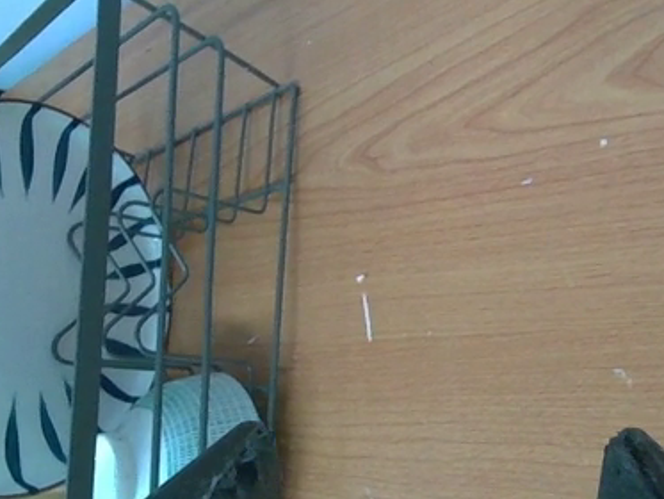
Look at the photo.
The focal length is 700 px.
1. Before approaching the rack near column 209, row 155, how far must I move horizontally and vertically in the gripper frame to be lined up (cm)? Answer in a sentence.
The gripper should go 15 cm to the left and 10 cm down.
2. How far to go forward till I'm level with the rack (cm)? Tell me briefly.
35 cm in the pointing direction.
